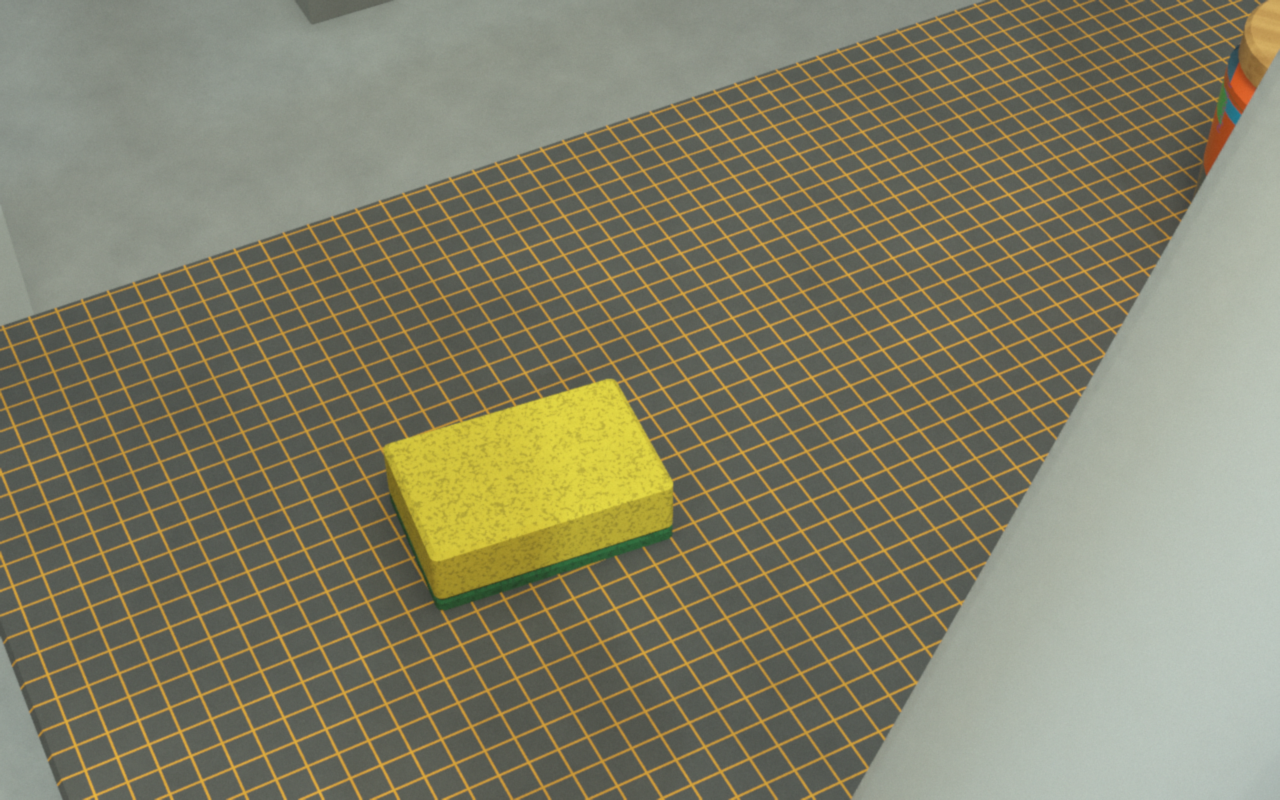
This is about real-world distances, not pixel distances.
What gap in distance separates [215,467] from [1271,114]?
618 mm

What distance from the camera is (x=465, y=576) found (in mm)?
718

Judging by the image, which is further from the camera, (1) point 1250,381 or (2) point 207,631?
(2) point 207,631

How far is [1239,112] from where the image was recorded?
0.77 m

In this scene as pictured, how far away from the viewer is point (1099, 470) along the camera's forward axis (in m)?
0.24

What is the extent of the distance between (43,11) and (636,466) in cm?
165.1

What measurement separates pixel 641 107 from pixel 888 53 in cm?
112.7

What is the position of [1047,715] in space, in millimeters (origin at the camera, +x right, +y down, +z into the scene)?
(53, 41, 262)

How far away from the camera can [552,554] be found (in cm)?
72.9

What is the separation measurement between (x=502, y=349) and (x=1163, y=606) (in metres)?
0.60

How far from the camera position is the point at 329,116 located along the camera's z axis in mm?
2061

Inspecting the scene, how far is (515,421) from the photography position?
75.0 cm

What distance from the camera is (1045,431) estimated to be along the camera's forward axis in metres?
0.79

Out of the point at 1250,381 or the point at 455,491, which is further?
the point at 455,491

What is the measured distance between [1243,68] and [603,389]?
0.27 meters

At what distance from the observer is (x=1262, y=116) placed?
0.20 metres

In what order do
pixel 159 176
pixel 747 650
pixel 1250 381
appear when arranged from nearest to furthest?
pixel 1250 381
pixel 747 650
pixel 159 176

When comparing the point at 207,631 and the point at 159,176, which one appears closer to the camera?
the point at 207,631

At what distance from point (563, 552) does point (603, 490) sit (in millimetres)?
27

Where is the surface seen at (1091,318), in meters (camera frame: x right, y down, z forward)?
(0.186, -0.034, 0.831)

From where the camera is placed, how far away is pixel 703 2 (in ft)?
7.20

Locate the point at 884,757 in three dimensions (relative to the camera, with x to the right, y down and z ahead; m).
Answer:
(0.039, 0.056, 0.318)

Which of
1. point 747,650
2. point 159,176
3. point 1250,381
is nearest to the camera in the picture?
point 1250,381
